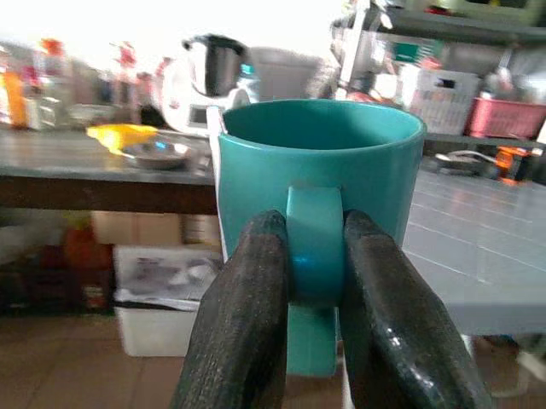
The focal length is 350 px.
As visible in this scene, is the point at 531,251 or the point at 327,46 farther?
the point at 327,46

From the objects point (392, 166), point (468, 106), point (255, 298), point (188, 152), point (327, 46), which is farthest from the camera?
point (327, 46)

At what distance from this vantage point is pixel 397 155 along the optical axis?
9.9 centimetres

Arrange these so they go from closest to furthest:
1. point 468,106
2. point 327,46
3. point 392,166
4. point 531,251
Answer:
point 392,166
point 531,251
point 468,106
point 327,46

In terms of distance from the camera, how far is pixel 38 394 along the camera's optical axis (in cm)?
95.5

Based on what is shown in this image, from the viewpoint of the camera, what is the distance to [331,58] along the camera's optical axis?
3.745ft

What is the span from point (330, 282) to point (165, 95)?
1112 mm

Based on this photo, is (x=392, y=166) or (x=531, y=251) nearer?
(x=392, y=166)

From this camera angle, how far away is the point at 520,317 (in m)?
0.364

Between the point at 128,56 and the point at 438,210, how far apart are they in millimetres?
988

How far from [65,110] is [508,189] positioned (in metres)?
1.214

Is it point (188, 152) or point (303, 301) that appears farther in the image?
point (188, 152)

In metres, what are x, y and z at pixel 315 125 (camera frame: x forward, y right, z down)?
(0.171, 0.020, -0.036)

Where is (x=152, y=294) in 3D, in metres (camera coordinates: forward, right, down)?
(1.030, -0.367, 0.292)

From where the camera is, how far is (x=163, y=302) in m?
1.022

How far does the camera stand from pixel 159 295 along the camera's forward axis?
1032 millimetres

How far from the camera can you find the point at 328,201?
8.8cm

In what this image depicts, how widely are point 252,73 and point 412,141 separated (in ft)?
3.028

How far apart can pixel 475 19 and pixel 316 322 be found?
50.39 inches

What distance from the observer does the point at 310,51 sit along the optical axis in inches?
52.11

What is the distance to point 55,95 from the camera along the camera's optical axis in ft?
3.452

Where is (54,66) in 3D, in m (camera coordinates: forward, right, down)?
(1.019, -0.655, -0.390)

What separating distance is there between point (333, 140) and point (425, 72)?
0.986m
